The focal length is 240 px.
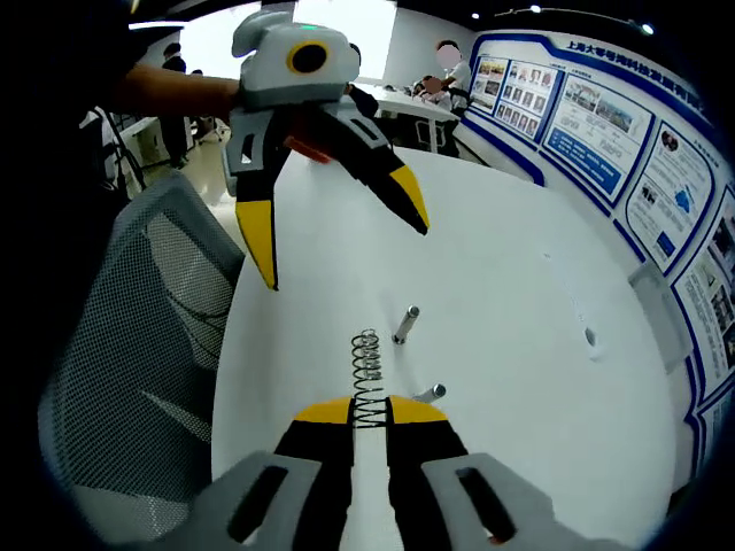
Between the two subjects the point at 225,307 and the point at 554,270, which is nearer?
the point at 225,307

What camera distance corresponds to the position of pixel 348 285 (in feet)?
1.01

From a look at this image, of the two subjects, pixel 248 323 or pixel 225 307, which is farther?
pixel 225 307

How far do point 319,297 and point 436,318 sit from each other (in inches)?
5.83

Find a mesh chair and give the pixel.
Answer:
[151,299]

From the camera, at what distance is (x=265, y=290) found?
0.28 metres

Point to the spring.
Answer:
(368,371)

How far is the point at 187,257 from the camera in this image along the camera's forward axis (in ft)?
0.76

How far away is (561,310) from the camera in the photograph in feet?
1.14

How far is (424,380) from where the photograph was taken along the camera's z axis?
242 mm

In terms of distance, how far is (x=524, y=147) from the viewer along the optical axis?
87.24 inches

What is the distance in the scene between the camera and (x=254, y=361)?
224 millimetres

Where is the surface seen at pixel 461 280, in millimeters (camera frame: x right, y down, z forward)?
(134, -5, 347)

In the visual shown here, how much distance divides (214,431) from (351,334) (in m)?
0.19

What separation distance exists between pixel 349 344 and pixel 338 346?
0.01 meters

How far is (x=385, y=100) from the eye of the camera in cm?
162.0

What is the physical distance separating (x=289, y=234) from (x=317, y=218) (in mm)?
59

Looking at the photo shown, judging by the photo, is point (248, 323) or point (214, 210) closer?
point (248, 323)

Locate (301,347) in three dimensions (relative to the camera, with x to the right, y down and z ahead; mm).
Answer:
(-75, 68, 245)
